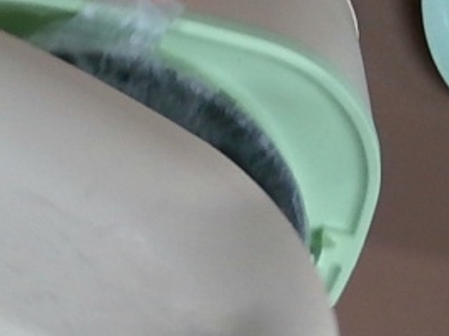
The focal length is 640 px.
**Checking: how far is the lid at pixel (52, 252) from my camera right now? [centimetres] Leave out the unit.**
16.4

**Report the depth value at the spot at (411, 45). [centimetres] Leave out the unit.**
35.9

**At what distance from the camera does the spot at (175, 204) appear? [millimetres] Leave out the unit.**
144

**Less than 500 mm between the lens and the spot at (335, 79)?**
yes

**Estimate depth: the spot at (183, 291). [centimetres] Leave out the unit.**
14.4

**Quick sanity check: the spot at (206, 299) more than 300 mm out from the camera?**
no

